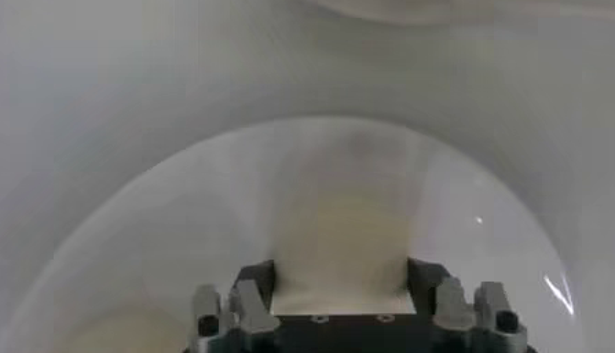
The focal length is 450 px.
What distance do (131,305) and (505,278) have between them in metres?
0.20

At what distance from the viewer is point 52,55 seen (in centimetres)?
21.4

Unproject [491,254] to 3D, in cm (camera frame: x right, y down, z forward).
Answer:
(10.2, 4.3, 24.8)

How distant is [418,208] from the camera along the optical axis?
24.0cm

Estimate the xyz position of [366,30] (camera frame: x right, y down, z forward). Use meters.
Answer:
(0.033, -0.081, 0.250)

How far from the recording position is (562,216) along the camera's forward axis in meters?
0.28

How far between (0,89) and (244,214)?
12.5 cm

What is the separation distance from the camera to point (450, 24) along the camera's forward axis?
0.26 m

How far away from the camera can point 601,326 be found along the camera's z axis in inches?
11.36

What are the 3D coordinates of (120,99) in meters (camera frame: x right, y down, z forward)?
(-0.090, -0.037, 0.221)

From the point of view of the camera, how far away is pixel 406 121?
256mm

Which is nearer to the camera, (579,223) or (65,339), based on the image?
(65,339)

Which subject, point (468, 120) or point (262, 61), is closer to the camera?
point (262, 61)

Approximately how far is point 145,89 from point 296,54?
0.260 ft

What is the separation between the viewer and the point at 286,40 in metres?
0.24

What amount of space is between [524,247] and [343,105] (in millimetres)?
128

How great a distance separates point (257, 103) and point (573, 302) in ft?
0.68

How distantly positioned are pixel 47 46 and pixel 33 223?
8.3 centimetres

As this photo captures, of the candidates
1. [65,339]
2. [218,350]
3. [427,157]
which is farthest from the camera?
[427,157]

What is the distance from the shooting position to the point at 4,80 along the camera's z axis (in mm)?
209

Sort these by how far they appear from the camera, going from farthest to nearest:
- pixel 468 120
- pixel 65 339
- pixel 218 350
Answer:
pixel 468 120, pixel 65 339, pixel 218 350

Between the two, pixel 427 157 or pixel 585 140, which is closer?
pixel 427 157

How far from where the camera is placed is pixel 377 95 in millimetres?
252
